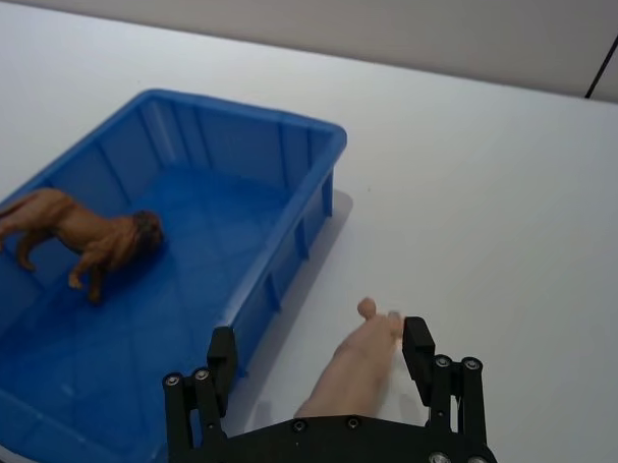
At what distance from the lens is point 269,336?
255 millimetres

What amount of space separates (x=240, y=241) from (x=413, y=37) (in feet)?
1.056

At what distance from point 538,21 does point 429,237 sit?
267 millimetres

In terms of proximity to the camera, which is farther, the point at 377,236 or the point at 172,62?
the point at 172,62

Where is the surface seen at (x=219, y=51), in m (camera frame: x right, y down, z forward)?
(-0.118, -0.237, 0.524)

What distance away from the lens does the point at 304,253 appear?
0.285 meters

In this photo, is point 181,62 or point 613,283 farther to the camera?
point 181,62

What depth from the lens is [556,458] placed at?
0.667 feet

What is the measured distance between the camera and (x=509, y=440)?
0.210 m

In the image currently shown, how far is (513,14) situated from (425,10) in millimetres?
88

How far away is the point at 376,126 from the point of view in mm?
401

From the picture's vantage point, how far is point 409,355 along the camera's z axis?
0.163 m

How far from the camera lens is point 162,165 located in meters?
0.357

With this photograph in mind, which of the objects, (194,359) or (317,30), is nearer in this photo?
(194,359)

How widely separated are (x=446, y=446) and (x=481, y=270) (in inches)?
7.93

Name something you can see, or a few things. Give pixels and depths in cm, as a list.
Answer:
- pink doll [356,368]: 19.0 cm

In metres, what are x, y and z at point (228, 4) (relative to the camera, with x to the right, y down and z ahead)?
(-0.105, -0.296, 0.519)

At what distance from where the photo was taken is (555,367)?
23.4 centimetres
